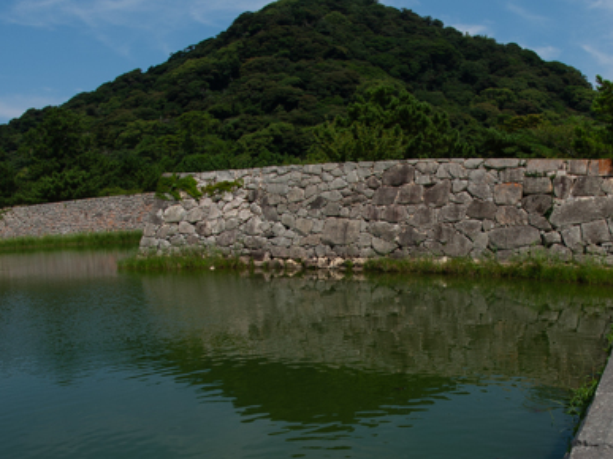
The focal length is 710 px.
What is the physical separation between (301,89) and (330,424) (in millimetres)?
47913

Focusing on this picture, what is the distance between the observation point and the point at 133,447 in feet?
19.7

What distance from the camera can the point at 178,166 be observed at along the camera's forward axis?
42.9m

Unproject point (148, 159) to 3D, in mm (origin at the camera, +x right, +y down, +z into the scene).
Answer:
(-9193, -4116, 46344)

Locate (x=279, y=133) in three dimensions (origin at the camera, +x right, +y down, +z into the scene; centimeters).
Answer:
(-128, -563, 4429)

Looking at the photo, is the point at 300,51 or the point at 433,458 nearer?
the point at 433,458

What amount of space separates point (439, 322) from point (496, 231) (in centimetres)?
608

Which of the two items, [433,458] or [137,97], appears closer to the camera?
[433,458]

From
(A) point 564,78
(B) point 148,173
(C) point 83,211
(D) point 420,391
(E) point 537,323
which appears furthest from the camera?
(A) point 564,78

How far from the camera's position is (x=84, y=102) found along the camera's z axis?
70733 millimetres

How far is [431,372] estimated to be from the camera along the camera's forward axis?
25.2 feet

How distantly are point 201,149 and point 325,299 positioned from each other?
107ft

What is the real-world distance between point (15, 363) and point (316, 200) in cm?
1026

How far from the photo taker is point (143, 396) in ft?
24.5

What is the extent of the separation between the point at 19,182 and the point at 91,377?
39.8 metres

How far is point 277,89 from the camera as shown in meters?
52.2

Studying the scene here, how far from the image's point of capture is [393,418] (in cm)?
619

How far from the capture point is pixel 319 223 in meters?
18.6

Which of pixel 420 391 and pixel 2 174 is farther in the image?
pixel 2 174

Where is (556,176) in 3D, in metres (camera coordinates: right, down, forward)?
(5.65, -1.20, 15.41)

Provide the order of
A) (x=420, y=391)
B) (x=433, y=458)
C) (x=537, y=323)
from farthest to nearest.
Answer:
(x=537, y=323)
(x=420, y=391)
(x=433, y=458)

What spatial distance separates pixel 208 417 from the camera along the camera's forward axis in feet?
21.7

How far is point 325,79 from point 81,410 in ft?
156
